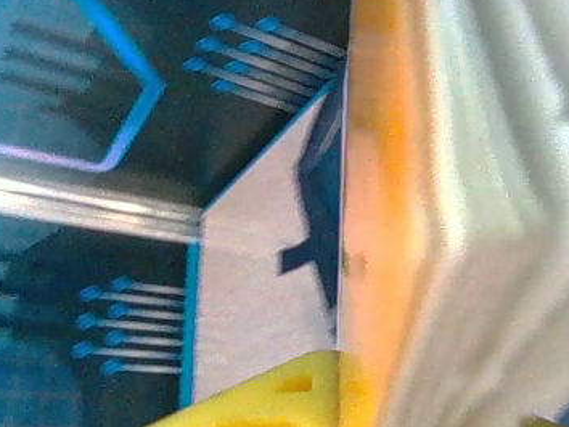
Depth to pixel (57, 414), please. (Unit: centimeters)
79.7 centimeters
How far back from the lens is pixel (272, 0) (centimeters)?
55.9 centimeters
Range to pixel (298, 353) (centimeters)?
59.7 centimeters
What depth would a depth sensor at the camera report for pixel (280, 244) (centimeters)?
67.2 centimeters
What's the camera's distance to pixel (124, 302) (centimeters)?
88.0 centimeters
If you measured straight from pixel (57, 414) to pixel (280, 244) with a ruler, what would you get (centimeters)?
35.8 centimeters
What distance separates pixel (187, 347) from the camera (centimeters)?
88.0 centimeters
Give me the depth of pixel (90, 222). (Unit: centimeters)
88.9 centimeters
